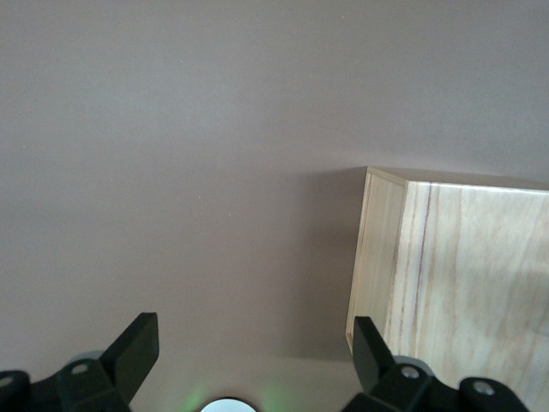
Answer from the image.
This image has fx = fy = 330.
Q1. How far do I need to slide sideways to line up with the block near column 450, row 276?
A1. Right 23.6 centimeters.

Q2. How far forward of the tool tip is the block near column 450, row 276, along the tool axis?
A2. 26.4 centimeters.

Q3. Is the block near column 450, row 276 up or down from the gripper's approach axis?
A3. Down.

